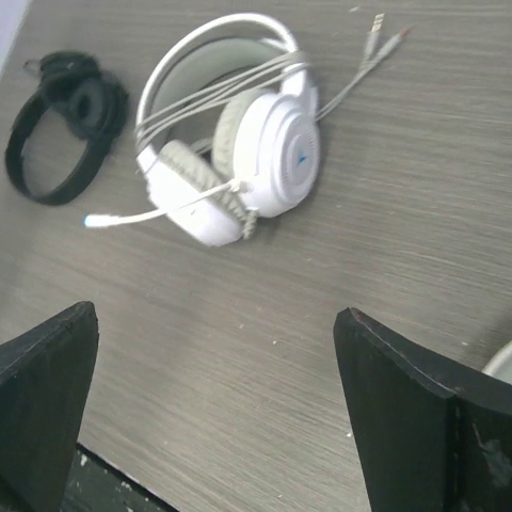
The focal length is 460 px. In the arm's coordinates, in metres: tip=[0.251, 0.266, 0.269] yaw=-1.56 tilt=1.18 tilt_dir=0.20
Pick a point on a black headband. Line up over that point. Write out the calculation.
Black headband: at (83, 93)
Going straight down, the gripper lands at: (356, 358)
Error right in the picture ≈ -0.259 m
Error up in the picture ≈ 0.289 m
Picture right, in the arm's axes = (cos(yaw), sin(yaw)) = (cos(-1.56), sin(-1.56)) = (0.011, -1.000)
Picture up, in the arm's axes = (-sin(yaw), cos(yaw)) = (1.000, 0.011)
Move = error right · picture right + error up · picture up = -0.259 · (0.011, -1.000) + 0.289 · (1.000, 0.011) = (0.286, 0.262) m
Goal = tip + move = (0.251, 0.266) + (0.286, 0.262) = (0.537, 0.528) m
Distance to move = √(0.286² + 0.262²) = 0.388 m
Already lined up (within 0.02 m)? 0.388 ≥ 0.02, so no
